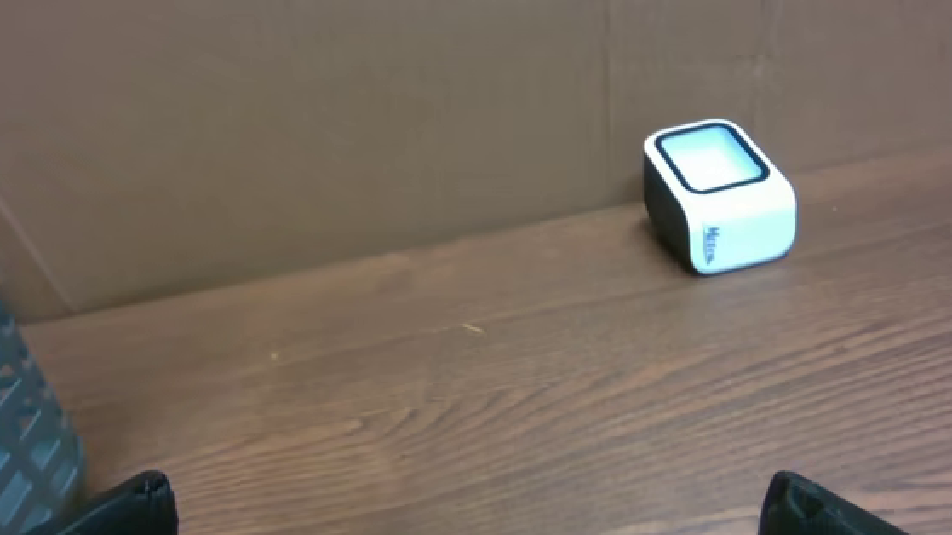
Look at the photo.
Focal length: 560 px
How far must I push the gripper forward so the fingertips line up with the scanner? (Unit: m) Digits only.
0.364
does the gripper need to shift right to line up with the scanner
Yes
